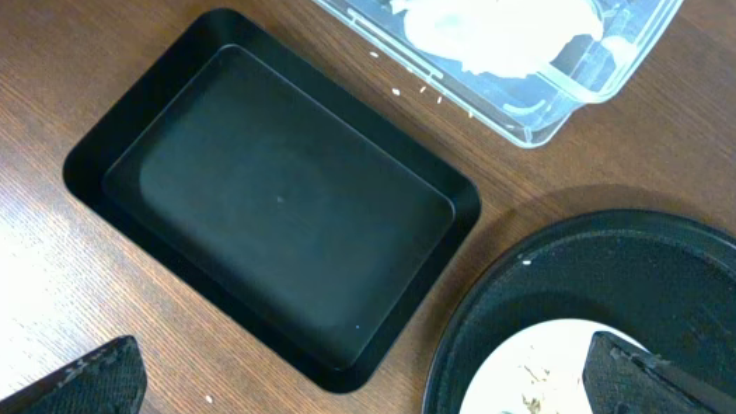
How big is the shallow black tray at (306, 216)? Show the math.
Real span ~ 27.8 cm
Edges: (133, 87), (419, 302)
Span in pixels = sqrt((419 - 133)**2 + (302 - 87)**2) = 358 px
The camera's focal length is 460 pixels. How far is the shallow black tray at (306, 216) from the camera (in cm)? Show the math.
Distance from the camera = focal length * real span / span in pixels = 460 * 27.8 / 358 = 35.7 cm
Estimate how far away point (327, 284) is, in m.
0.364
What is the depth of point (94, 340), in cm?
34.1
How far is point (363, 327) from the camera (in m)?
0.359
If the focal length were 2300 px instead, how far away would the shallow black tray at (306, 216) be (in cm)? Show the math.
Distance from the camera = focal length * real span / span in pixels = 2300 * 27.8 / 358 = 178.6 cm
